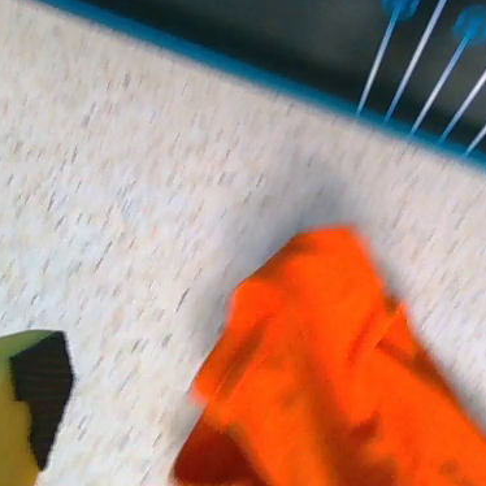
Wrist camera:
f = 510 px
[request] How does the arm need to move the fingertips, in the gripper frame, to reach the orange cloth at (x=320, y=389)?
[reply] right by 12 millimeters, down by 115 millimeters and forward by 89 millimeters
